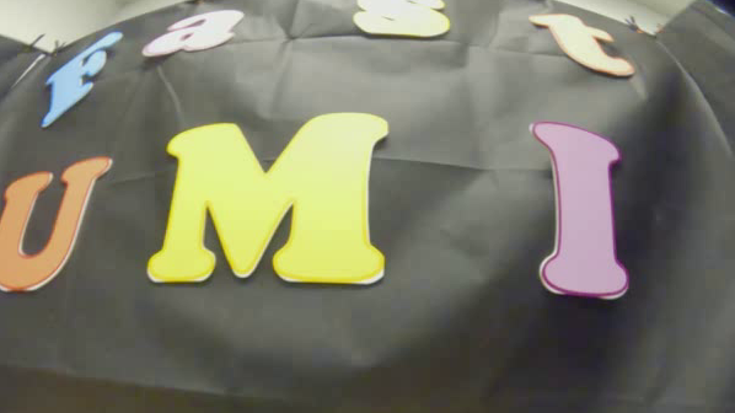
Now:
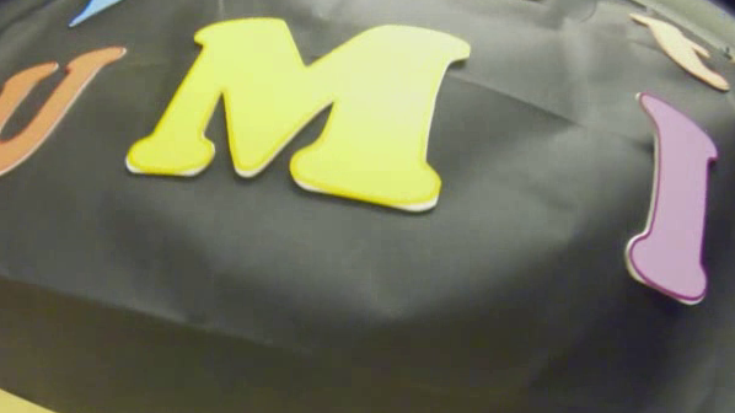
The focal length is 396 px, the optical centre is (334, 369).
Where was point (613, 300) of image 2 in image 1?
[541, 314]
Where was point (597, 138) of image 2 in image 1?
[503, 179]
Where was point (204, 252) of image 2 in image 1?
[225, 339]
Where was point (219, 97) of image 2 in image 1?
[205, 210]
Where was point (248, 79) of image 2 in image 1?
[223, 190]
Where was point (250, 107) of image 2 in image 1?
[231, 217]
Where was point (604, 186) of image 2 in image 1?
[511, 224]
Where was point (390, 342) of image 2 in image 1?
[371, 382]
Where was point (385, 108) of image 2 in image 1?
[330, 202]
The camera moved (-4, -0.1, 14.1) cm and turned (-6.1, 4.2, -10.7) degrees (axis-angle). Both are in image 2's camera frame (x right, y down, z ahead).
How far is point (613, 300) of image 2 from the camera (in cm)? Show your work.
Same point in image 1: (541, 314)
Lens distortion: too large to triangulate
Depth by eye ≈ 34.0 cm
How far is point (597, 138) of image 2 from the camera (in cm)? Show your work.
Same point in image 1: (503, 179)
Lens distortion: too large to triangulate
Depth by eye ≈ 30.8 cm
